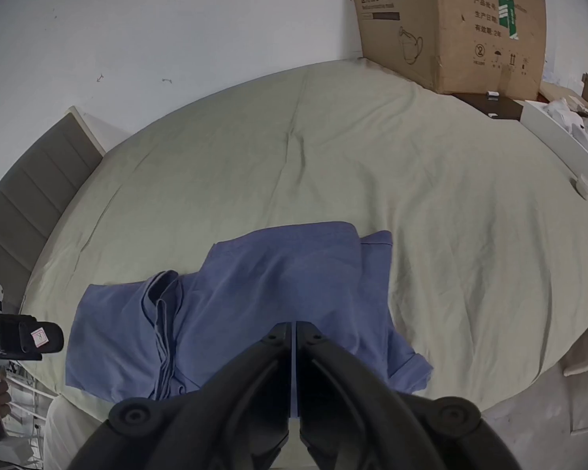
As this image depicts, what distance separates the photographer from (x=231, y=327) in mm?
188

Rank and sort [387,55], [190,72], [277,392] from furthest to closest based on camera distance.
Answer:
[190,72]
[387,55]
[277,392]

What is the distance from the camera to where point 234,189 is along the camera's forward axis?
339 millimetres

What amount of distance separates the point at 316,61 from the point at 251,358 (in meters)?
1.135

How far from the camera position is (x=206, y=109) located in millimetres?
693

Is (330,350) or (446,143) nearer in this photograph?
(330,350)

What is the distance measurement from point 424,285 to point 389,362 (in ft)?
0.273

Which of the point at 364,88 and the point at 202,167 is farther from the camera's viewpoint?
the point at 364,88

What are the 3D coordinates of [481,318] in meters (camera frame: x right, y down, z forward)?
(0.175, 0.078, 0.152)

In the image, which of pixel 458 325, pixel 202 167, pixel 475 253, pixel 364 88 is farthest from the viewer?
pixel 364 88

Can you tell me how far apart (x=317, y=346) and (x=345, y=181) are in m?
0.248

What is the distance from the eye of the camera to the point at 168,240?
0.307m

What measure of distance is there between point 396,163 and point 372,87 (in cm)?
36.6

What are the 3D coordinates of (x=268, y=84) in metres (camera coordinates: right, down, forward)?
(-0.095, -0.563, 0.713)

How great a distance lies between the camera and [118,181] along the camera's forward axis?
53.9 cm

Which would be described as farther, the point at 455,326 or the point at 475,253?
the point at 475,253

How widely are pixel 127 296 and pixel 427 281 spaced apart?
15.03 inches

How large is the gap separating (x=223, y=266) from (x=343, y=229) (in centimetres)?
13.4

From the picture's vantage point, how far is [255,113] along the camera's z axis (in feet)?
1.735

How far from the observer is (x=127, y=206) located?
1.353ft

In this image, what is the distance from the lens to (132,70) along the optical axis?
0.688 meters

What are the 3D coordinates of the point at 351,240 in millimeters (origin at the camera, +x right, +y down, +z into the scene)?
(56, 6, 214)

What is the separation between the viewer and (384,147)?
1.051 feet
